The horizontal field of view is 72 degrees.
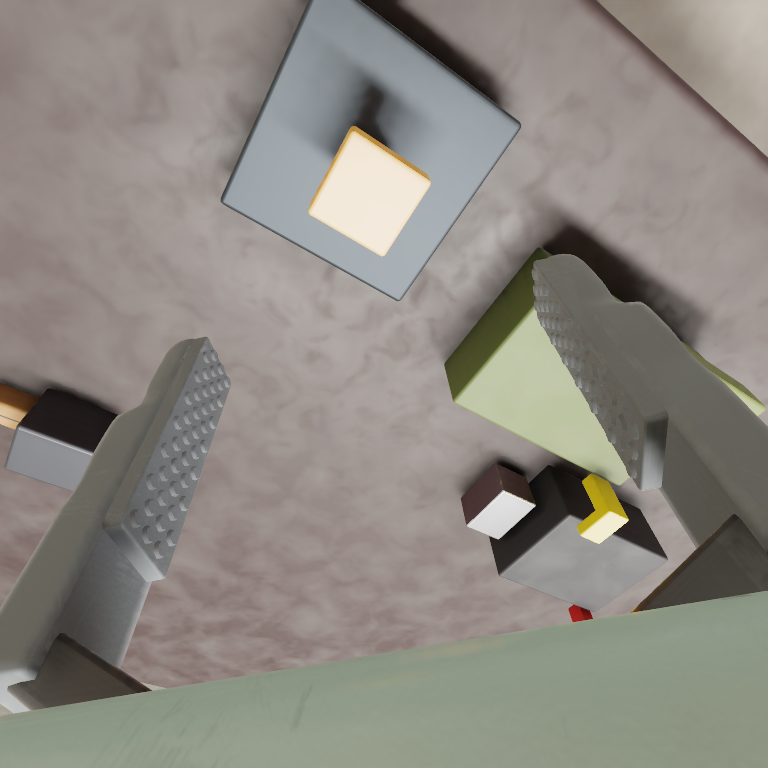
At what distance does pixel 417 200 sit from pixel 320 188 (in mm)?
46

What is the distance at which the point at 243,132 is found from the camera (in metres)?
0.34

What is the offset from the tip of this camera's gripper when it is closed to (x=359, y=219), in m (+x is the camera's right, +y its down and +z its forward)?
(-0.009, -0.066, 0.125)

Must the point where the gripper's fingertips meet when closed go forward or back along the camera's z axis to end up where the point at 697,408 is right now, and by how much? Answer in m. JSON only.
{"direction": "back", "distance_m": 0.060}

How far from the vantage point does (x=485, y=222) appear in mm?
377

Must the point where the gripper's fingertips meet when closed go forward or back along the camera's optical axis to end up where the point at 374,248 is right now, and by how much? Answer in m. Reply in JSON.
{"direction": "forward", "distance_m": 0.134}

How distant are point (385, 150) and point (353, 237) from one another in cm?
4.3

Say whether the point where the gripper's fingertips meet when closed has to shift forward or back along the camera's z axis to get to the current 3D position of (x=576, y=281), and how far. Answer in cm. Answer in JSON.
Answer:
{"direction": "back", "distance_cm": 2.3}

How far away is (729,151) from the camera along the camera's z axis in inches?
14.03

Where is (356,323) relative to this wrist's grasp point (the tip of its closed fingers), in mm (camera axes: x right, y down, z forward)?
(-19, -33, 285)

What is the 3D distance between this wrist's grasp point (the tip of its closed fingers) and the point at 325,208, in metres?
0.14

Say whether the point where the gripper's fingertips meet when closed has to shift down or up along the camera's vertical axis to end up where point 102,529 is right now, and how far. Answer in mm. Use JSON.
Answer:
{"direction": "down", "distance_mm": 38}

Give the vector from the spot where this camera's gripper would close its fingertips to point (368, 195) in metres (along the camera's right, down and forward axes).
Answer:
(-0.005, -0.075, 0.119)

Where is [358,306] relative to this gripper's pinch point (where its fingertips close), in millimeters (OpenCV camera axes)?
(-17, -45, 277)

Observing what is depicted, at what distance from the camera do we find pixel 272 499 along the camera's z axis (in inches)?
20.76

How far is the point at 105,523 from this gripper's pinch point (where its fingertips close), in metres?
0.07

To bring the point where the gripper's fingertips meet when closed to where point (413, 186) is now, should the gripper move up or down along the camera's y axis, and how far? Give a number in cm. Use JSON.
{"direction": "up", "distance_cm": 7.9}

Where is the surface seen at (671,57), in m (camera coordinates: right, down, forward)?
(0.598, -0.680, 1.108)

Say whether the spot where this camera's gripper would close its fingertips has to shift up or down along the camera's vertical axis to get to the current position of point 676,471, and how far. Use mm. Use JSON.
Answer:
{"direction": "down", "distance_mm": 27}

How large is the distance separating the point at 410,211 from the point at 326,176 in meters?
0.04
